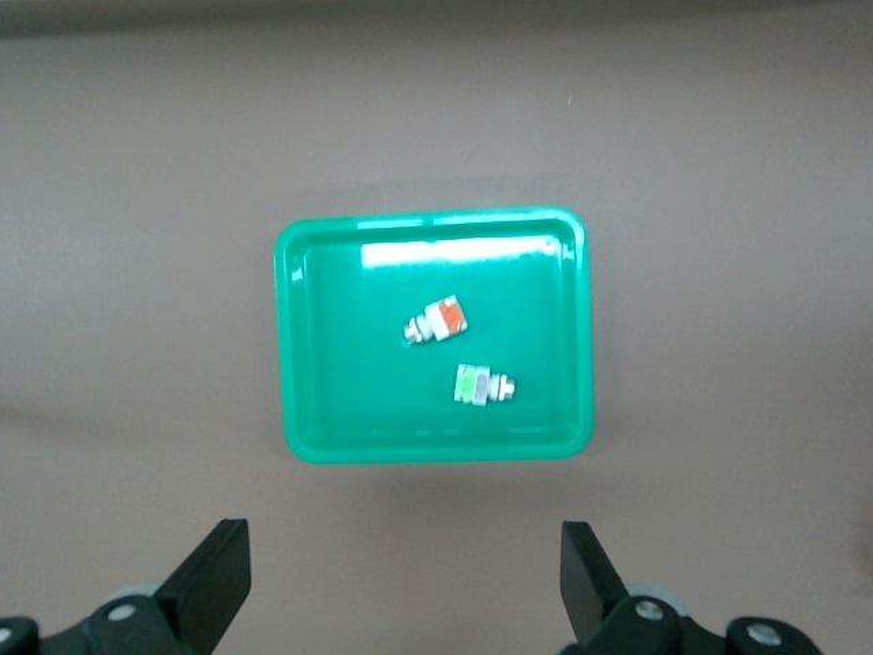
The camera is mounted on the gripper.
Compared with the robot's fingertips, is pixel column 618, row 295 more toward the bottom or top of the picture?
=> Pixel column 618, row 295 is closer to the top edge than the robot's fingertips.
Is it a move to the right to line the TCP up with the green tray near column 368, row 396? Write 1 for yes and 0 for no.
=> 0
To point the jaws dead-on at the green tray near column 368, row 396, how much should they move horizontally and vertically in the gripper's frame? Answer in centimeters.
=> Shift 7.1 centimeters to the left and 4.7 centimeters down.
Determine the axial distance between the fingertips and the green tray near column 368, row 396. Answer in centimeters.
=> About 43.1 centimeters along the axis.
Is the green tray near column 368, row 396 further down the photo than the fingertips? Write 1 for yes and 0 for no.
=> 0.
